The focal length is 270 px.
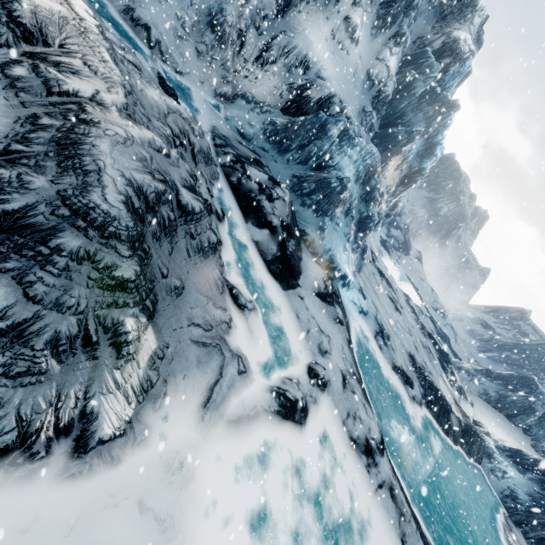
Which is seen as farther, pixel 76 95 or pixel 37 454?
pixel 76 95

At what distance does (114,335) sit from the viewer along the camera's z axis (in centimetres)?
386

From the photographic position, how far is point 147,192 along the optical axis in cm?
469

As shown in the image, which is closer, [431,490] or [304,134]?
[431,490]

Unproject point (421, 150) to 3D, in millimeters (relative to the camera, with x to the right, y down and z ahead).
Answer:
(16984, -13888, 30969)

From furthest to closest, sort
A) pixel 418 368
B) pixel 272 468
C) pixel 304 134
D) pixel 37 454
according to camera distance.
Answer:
pixel 418 368, pixel 304 134, pixel 272 468, pixel 37 454

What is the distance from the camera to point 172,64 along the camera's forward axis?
11.6 metres

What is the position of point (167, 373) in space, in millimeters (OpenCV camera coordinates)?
(-1832, 1758, 4746)

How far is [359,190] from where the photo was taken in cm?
1762

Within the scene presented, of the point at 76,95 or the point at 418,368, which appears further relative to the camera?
the point at 418,368

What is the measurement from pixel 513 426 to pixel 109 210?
44.9 m

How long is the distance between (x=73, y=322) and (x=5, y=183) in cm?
185

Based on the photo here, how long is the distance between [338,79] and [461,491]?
28661 millimetres

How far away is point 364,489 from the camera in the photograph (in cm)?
787

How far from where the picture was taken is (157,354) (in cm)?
463

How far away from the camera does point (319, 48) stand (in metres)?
19.8

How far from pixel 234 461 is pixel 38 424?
3.47m

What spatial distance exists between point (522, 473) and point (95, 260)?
34.2m

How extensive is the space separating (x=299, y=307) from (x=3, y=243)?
7.96 m

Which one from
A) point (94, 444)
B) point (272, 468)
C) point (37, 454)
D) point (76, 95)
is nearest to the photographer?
point (37, 454)

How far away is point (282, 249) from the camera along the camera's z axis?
33.4ft

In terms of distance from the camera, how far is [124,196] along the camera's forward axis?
4.15m

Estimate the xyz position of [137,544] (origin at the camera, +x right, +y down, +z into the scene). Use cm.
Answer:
(-172, 347, 347)
